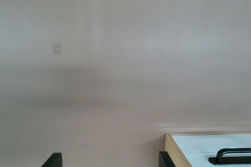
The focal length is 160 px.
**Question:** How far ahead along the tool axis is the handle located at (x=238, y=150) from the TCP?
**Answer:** 0.234 meters

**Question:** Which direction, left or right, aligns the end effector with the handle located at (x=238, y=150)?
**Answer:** right

